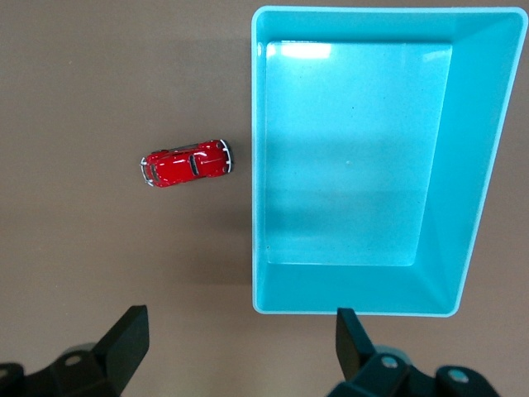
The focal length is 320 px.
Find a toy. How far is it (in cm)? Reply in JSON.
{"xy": [188, 162], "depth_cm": 38.1}
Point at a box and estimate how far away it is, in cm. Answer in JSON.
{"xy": [257, 165], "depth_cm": 33.1}
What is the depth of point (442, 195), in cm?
38.8
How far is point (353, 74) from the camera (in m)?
0.387
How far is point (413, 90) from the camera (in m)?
0.390
